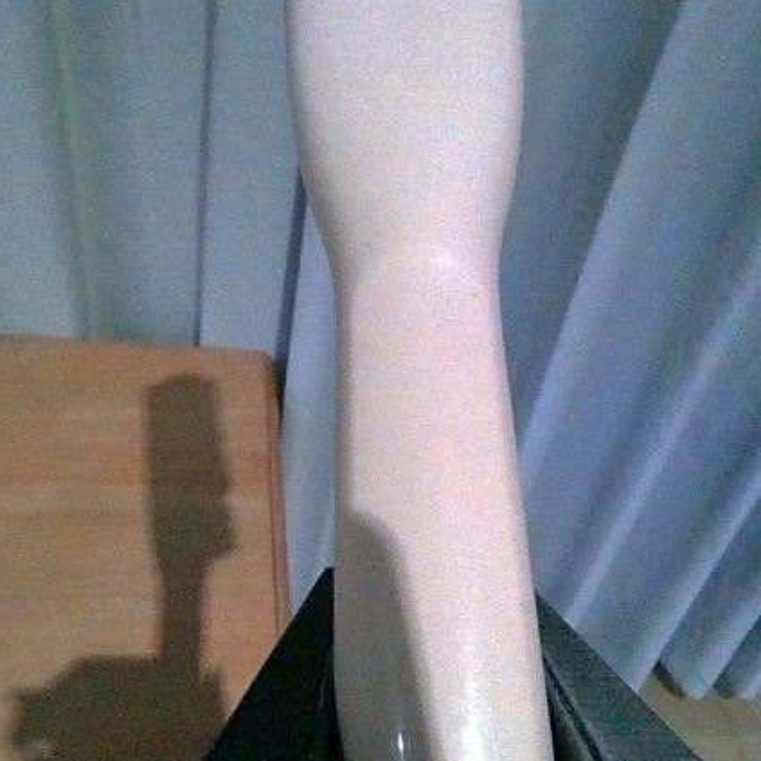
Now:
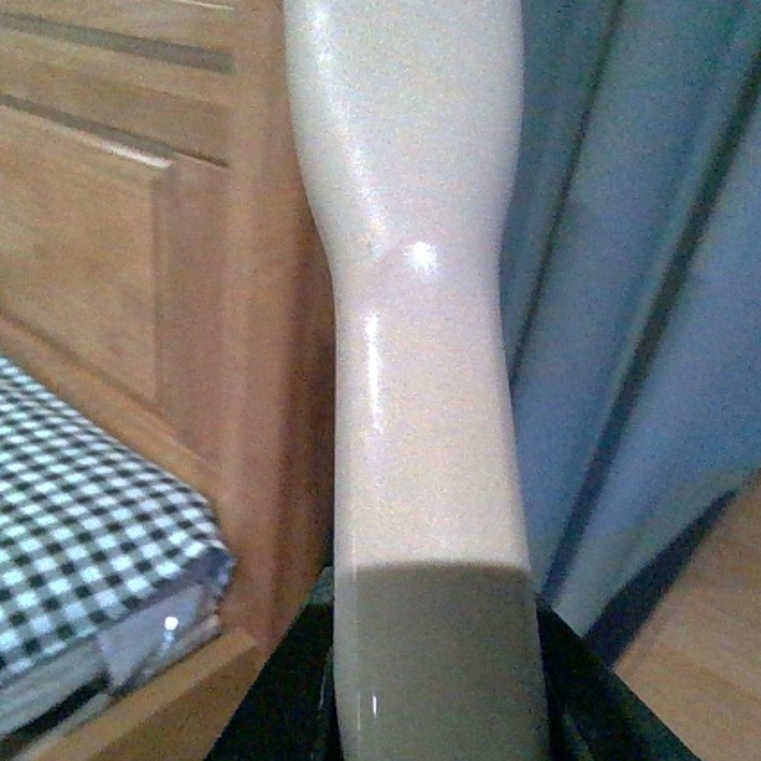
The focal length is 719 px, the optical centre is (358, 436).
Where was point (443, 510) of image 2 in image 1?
moved
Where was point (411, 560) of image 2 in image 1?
moved
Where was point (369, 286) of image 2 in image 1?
moved
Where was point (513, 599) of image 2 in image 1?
on the gripper
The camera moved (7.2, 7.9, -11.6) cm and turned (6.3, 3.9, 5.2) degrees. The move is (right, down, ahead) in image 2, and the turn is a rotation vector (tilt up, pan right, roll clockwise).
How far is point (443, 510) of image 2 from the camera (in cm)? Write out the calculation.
In image 1: it moved, so can't triangulate
Depth ~ 7.8 cm
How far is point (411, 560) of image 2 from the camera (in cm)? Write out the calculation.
In image 1: it moved, so can't triangulate
Depth ~ 7.6 cm
